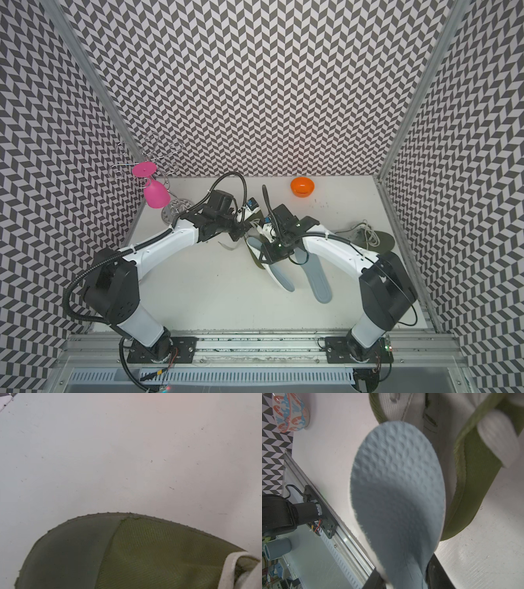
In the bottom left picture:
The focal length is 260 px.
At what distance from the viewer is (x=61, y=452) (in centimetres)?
34.0

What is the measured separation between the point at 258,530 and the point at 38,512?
227 mm

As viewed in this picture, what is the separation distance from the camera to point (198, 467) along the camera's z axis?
0.869ft

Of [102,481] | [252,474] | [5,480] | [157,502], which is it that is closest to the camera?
[252,474]

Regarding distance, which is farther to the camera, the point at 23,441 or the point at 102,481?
the point at 23,441

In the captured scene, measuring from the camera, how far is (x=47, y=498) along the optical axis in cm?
32.2

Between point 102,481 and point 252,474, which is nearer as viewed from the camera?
point 252,474

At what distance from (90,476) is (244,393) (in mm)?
187

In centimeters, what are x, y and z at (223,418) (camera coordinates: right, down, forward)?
(9.8, -7.4, 27.5)

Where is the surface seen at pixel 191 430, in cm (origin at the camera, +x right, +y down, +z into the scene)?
(6.5, -6.2, 28.5)

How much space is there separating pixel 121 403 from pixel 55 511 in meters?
0.135

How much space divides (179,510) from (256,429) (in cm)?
11.3

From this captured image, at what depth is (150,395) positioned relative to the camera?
322 millimetres

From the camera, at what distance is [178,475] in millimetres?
271

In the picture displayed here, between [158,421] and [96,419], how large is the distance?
7.4 centimetres

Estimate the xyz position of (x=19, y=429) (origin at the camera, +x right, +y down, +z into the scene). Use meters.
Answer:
(-0.121, -0.065, 0.379)

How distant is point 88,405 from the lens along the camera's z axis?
1.157 ft

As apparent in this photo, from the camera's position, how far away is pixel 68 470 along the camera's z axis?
1.071ft

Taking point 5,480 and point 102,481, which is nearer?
point 102,481

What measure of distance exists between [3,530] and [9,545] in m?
0.019

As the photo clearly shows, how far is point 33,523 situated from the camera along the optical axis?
316 mm

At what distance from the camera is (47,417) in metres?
0.370

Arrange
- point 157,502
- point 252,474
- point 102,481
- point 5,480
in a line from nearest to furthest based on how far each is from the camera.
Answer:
point 252,474
point 157,502
point 102,481
point 5,480
